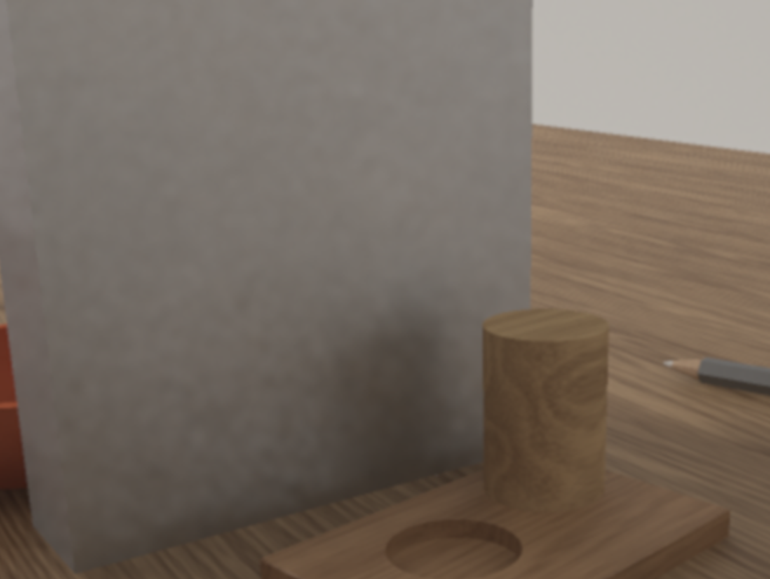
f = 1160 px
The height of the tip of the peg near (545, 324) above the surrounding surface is 5 centimeters.
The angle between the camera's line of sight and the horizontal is 13 deg.
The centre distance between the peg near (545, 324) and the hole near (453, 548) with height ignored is 5 centimeters.
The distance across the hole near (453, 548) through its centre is 4 centimeters.
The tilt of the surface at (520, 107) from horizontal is 90 deg.
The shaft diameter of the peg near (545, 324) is 4 centimeters.
